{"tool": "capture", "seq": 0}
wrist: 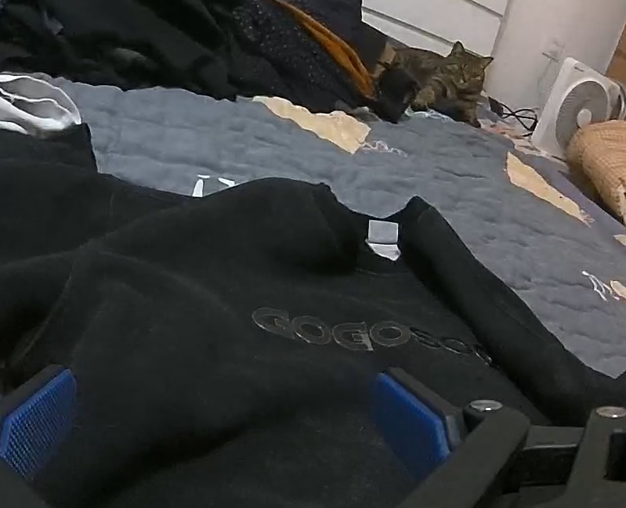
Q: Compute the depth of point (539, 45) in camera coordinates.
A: 76.3 inches
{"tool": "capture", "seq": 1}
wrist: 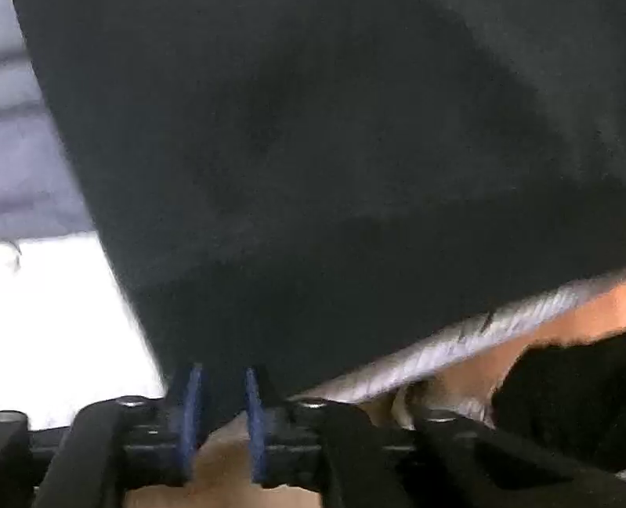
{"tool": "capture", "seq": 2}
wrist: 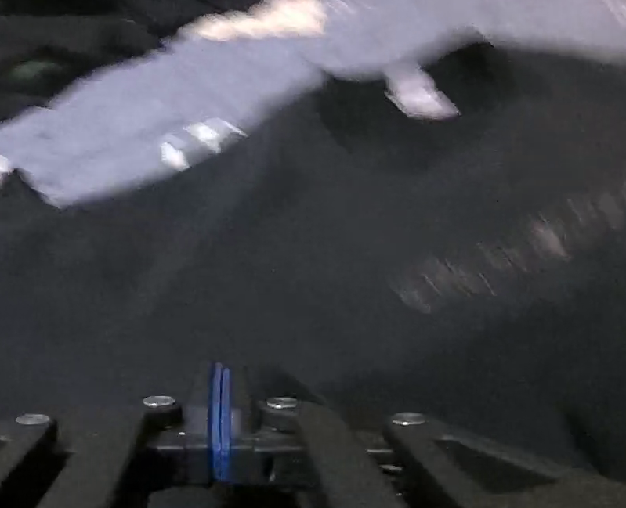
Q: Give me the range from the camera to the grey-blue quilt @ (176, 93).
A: 22.1 inches
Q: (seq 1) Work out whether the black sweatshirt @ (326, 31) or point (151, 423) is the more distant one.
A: the black sweatshirt @ (326, 31)
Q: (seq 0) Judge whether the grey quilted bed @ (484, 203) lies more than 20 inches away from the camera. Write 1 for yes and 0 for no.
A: 1
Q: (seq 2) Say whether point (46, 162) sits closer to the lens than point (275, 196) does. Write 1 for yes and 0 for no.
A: 0
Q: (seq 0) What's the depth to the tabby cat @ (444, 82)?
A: 55.6 inches
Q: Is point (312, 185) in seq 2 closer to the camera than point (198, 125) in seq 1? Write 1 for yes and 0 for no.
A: 0
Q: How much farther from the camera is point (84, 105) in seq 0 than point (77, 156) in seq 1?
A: 15.2 inches
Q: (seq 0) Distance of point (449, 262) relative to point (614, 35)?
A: 76.5 inches
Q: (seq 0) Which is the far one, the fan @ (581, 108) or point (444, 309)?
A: the fan @ (581, 108)
